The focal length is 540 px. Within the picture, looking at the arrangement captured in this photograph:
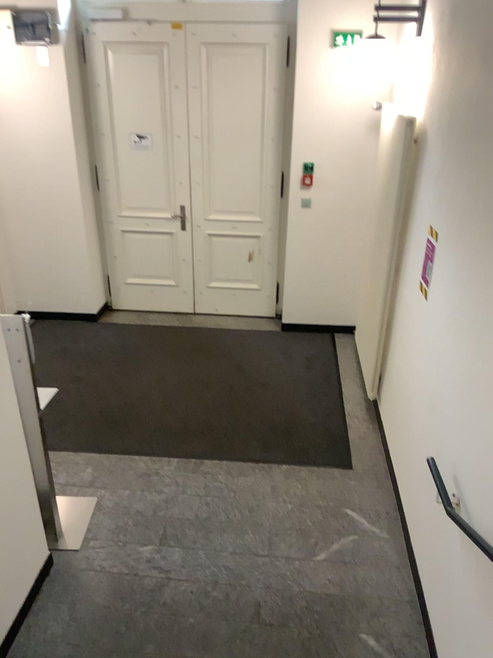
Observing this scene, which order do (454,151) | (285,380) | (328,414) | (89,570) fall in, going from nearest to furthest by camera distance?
(454,151), (89,570), (328,414), (285,380)

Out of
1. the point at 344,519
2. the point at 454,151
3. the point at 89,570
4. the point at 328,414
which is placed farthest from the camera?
the point at 328,414

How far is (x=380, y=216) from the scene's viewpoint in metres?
4.24

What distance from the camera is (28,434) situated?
7.97 ft

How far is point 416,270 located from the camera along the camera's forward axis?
330 centimetres

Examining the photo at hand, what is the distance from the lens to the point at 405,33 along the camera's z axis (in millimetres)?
3395

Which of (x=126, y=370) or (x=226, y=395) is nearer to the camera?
(x=226, y=395)

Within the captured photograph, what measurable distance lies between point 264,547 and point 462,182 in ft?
7.12

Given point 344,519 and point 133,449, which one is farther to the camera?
point 133,449

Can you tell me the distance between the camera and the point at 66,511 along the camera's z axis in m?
3.16

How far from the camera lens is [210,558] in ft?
9.79

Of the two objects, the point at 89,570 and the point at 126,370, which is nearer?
the point at 89,570

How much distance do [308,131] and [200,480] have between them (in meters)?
3.00

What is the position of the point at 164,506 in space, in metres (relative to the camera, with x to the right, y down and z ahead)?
(-0.50, 1.13, 3.33)

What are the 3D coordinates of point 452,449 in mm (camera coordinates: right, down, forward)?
(887, 549, 2336)

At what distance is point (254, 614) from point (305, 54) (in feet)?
13.6

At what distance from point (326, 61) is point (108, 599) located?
415 cm

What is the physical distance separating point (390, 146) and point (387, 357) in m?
1.52

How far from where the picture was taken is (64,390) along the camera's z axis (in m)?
4.45

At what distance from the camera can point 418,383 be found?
9.91 ft

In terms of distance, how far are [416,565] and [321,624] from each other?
1.95 ft

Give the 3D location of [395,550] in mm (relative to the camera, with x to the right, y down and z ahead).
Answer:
(842, 1280, 3053)

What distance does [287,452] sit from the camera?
12.5 feet
